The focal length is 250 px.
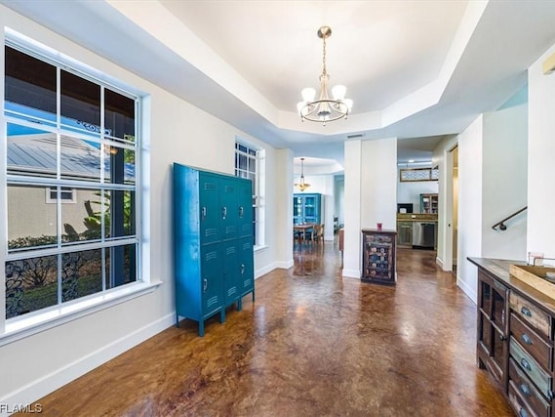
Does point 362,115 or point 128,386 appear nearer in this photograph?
point 128,386

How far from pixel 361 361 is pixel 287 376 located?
0.70m

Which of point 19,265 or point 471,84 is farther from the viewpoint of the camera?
point 471,84

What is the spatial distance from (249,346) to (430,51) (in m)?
3.52

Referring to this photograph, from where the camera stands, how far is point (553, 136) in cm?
188

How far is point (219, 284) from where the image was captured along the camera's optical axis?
306 centimetres

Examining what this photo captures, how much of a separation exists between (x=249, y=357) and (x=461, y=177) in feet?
14.6

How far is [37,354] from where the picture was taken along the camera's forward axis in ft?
6.25

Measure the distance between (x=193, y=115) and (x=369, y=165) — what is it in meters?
3.41

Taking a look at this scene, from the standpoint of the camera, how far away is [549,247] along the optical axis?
1.91 m

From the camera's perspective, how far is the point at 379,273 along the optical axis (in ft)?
14.8

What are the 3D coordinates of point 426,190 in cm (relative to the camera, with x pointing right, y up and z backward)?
(569, 67, -920)

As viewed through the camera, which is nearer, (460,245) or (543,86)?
(543,86)

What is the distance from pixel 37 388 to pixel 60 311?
0.51m

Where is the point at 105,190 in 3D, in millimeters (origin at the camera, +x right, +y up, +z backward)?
(-1677, 173, -2538)

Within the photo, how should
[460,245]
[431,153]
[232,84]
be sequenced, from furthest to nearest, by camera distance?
[431,153] → [460,245] → [232,84]

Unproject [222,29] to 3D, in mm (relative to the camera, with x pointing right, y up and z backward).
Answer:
(-490, 1622, -2293)

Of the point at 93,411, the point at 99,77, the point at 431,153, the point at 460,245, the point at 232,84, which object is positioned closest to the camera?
the point at 93,411

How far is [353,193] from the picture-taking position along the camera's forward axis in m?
4.89

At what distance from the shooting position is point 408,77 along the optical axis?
3027 millimetres

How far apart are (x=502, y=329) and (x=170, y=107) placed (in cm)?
374

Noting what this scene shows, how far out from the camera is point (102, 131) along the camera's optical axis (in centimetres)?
250

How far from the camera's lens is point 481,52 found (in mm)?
1989
